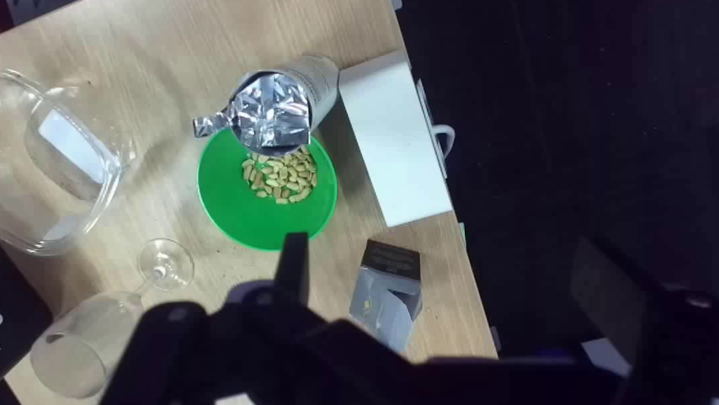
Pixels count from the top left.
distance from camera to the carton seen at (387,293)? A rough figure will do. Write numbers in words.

Fifty-two centimetres

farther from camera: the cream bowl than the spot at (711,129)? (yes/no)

No cream bowl visible

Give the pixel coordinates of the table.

(175,36)

